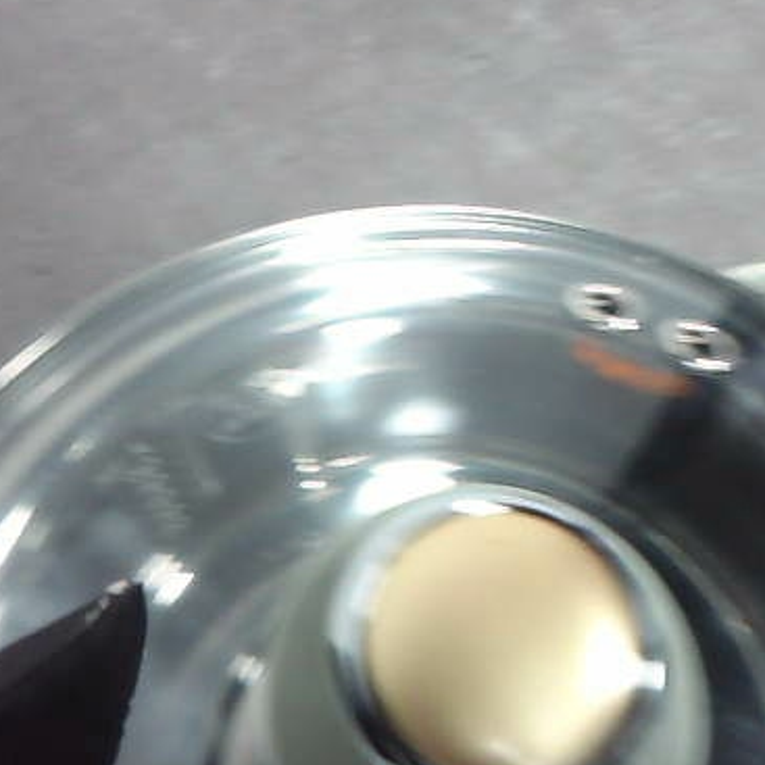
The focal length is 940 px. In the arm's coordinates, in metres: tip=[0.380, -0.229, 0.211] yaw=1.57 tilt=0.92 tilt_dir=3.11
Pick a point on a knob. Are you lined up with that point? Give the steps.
Knob: pixel (507, 649)
Where the gripper would land if it went straight down: (466, 619)
Offset right in the picture ≈ 0.006 m
Offset up in the picture ≈ -0.005 m
Picture right, in the arm's axes = (cos(yaw), sin(yaw)) = (cos(1.57), sin(1.57)) = (0.001, 1.000)
Picture up, in the arm's axes = (-sin(yaw), cos(yaw)) = (-1.000, 0.001)
Move = offset right × picture right + offset up × picture up = 0.006 × (0.001, 1.000) + (-0.005) × (-1.000, 0.001) = (0.005, 0.006) m
New position = tip + move = (0.380, -0.229) + (0.005, 0.006) = (0.385, -0.223) m
Distance to move = √(0.005² + 0.006²) = 0.008 m
Lined up (within 0.02 m)? 0.008 < 0.02, so yes
